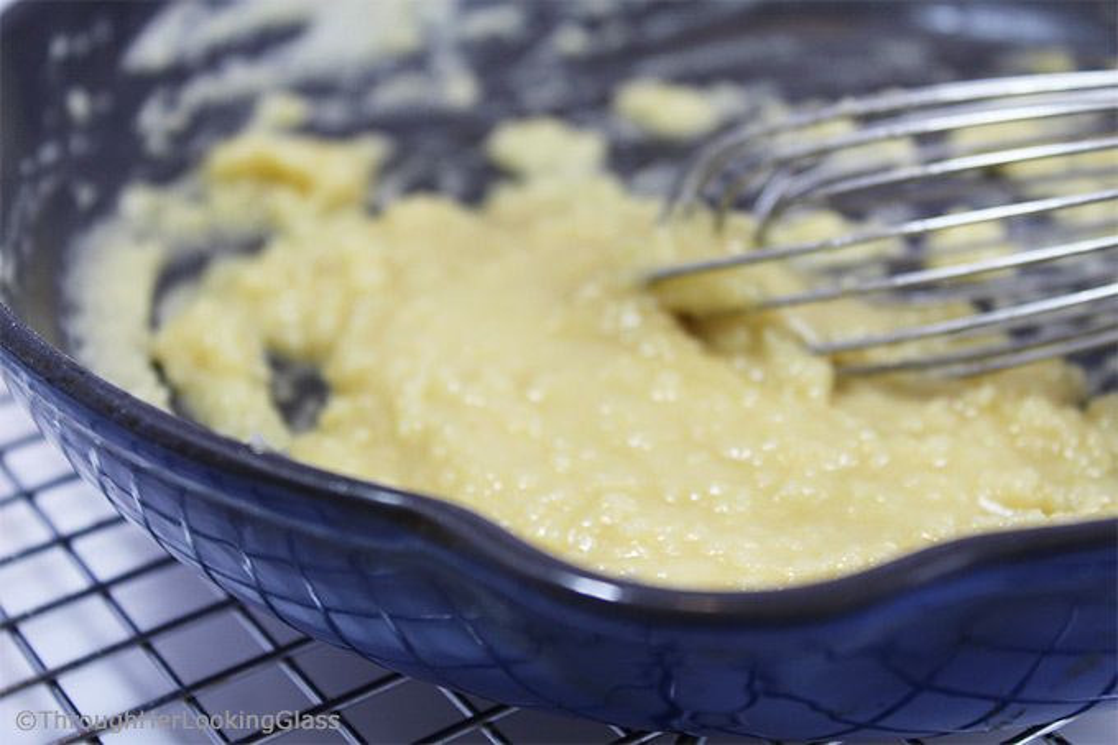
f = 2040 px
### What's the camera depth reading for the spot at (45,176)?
around 0.404 m

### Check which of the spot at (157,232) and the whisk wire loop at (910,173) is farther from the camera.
the spot at (157,232)

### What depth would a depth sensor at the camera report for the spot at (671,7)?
around 0.477 m

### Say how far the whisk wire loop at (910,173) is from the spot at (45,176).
around 0.169 m

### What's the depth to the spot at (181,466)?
around 0.294 m

